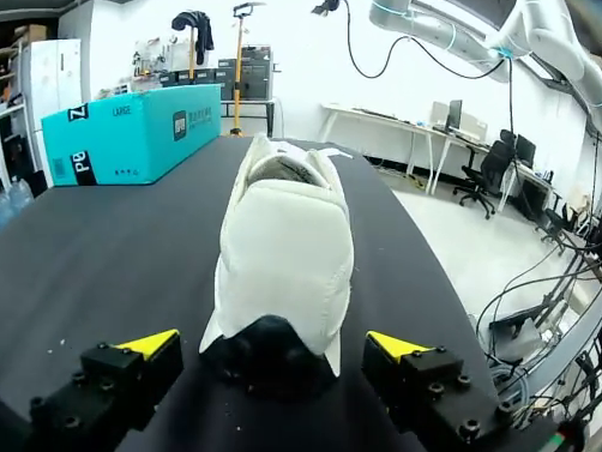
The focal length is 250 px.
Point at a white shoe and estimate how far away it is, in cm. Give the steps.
Pixel: (286, 259)
Endpoints: (221, 242), (353, 265)
Apparent size = √((353 - 221)² + (265 - 242)²) = 134 px
Actual size ≈ 5.2 cm
Distance from the camera = focal length · actual size / apparent size = 250 · 5.2 / 134 = 9.7 cm
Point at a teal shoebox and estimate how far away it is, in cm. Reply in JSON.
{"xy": [124, 139], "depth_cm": 32.6}
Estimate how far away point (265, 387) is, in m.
0.136
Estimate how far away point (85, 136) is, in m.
0.320
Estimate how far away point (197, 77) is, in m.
2.251
